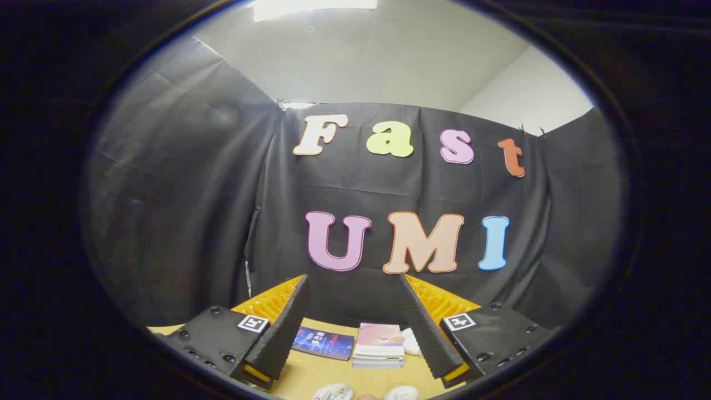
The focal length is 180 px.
The scene depth at the spot at (420, 207) is 79.4 centimetres.
The scene depth at the ribbed orange storage box at pixel (272, 300) is 9.2 centimetres.
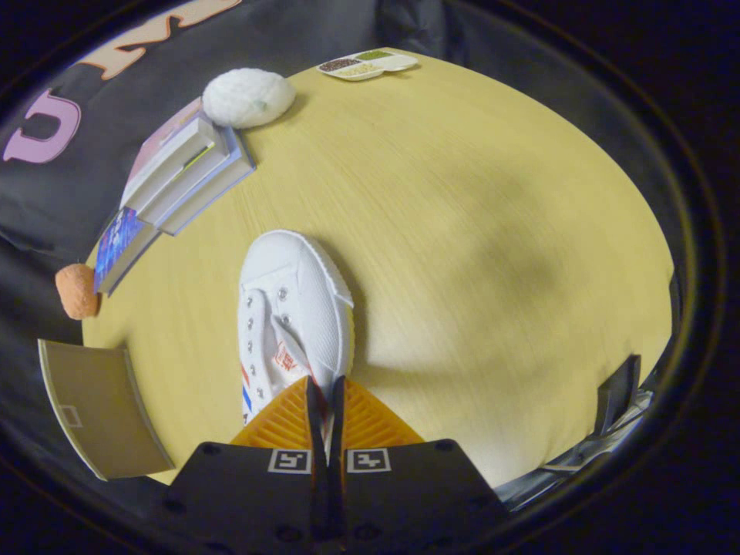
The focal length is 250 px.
The scene depth at the white shoe at pixel (295, 307) is 15.2 centimetres.
The scene depth at the table at pixel (484, 231) is 18.4 centimetres.
